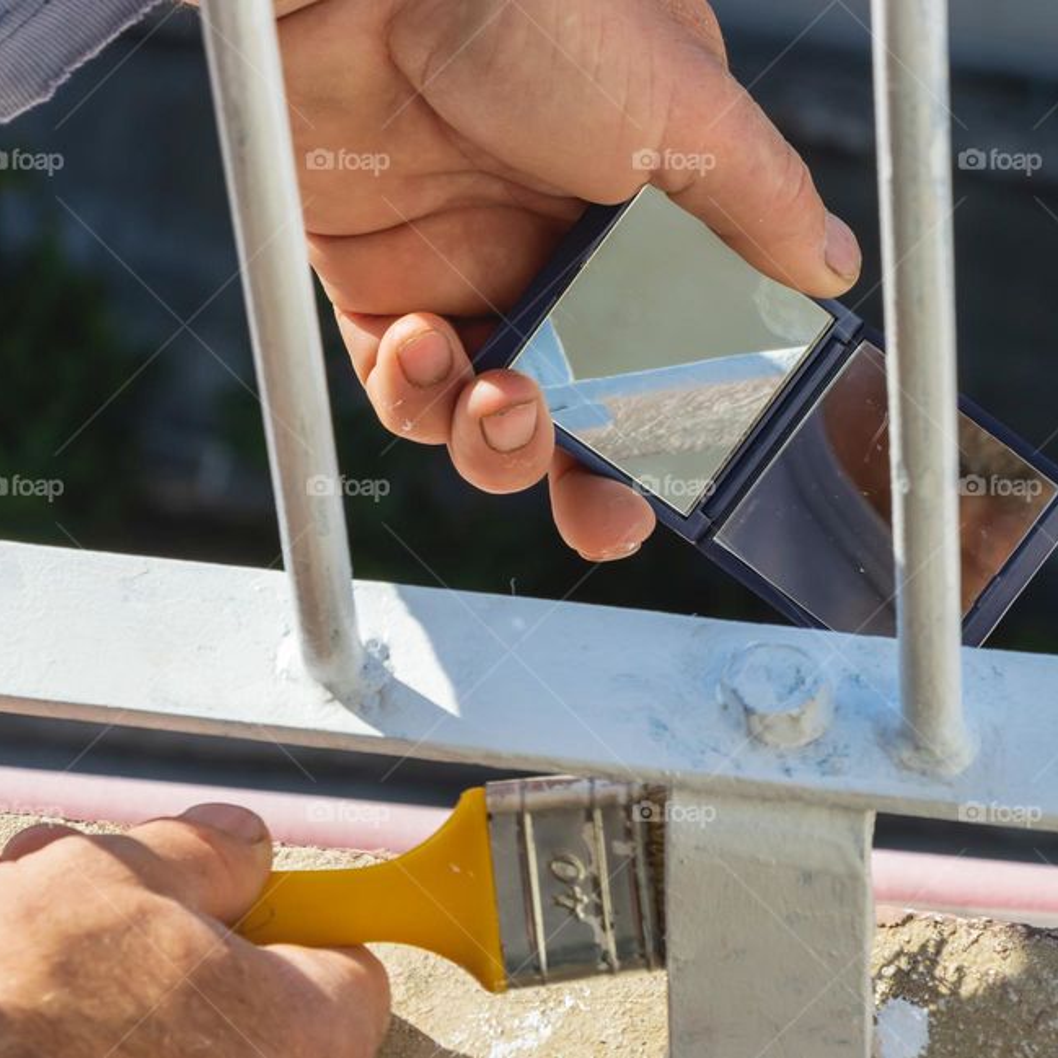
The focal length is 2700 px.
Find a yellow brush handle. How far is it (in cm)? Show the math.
Pixel: (396, 900)
Opposite edges: (243, 920), (494, 887)
Span in pixels = √((494 − 243)² + (920 − 887)²) = 253 px
Physical span ≈ 5.2 cm
Depth = focal length × physical span ÷ span in pixels = 2700 × 5.2 ÷ 253 = 55.5 cm
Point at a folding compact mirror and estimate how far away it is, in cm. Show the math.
Pixel: (758, 423)
Opposite edges: (538, 281), (1018, 589)
Span in pixels = √((1018 − 538)² + (589 − 281)²) = 570 px
Physical span ≈ 14.8 cm
Depth = focal length × physical span ÷ span in pixels = 2700 × 14.8 ÷ 570 = 70.1 cm
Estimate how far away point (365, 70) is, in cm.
77.7
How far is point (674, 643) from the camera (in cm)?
54.3
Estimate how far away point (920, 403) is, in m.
0.478
